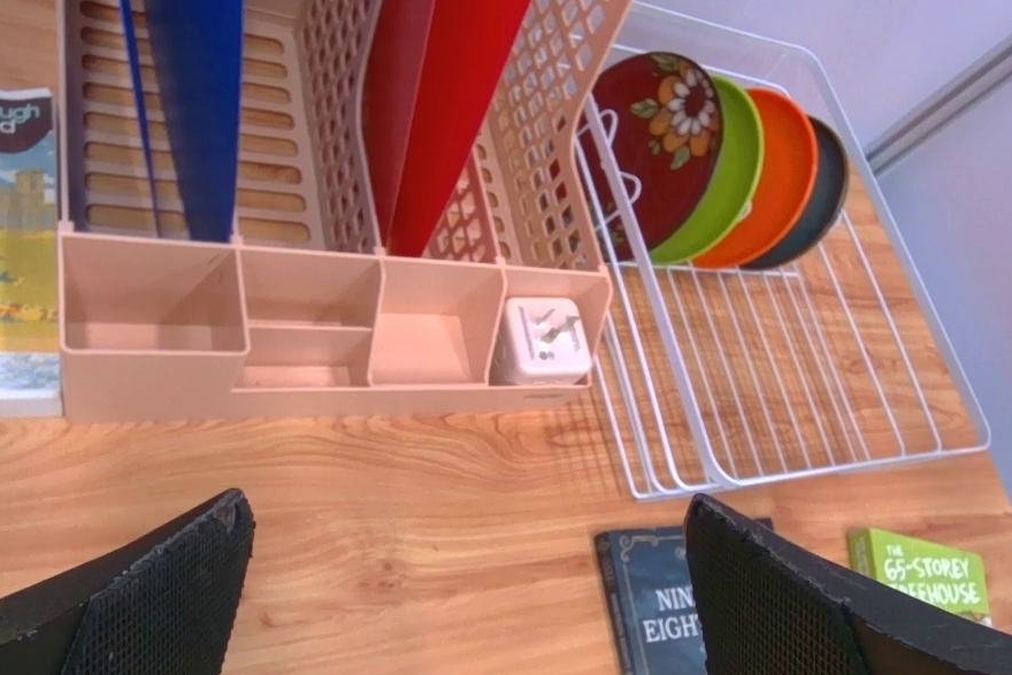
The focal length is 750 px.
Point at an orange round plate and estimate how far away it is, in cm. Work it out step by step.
Location: (788, 173)
Opposite edges: (739, 264), (792, 101)
Size in pixels = √((792 - 739)² + (264 - 101)²) = 171 px
Real size ≈ 13.3 cm
Depth = focal length · real size / size in pixels = 750 · 13.3 / 171 = 58.3 cm
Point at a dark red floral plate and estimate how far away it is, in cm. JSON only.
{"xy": [660, 96], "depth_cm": 55.2}
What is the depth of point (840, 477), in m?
0.664
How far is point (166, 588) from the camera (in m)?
0.105
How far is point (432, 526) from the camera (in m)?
0.475
